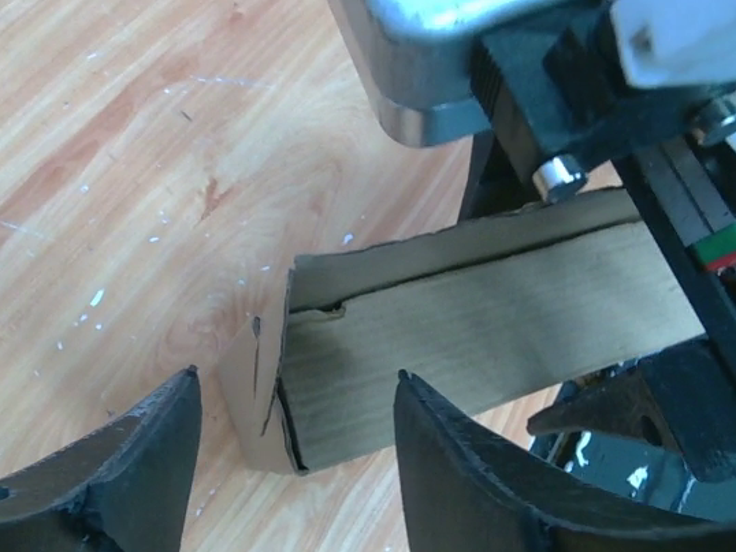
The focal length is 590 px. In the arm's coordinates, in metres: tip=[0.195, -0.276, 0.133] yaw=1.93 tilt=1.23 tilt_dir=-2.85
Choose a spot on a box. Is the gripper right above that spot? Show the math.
Box: at (504, 302)
Going straight down, the gripper lands at: (276, 404)
Error right in the picture ~ 0.077 m
Error up in the picture ~ 0.038 m
Picture right, in the arm's axes = (cos(yaw), sin(yaw)) = (cos(1.93), sin(1.93)) = (-0.352, 0.936)
Picture up, in the arm's axes = (-sin(yaw), cos(yaw)) = (-0.936, -0.352)
Move = error right * picture right + error up * picture up = 0.077 * (-0.352, 0.936) + 0.038 * (-0.936, -0.352) = (-0.063, 0.059) m
New position = tip + move = (0.195, -0.276) + (-0.063, 0.059) = (0.132, -0.217) m
Length of the move = sqrt((-0.063)**2 + 0.059**2) = 0.086 m
Lined up (within 0.02 m)? 0.086 >= 0.02, so no
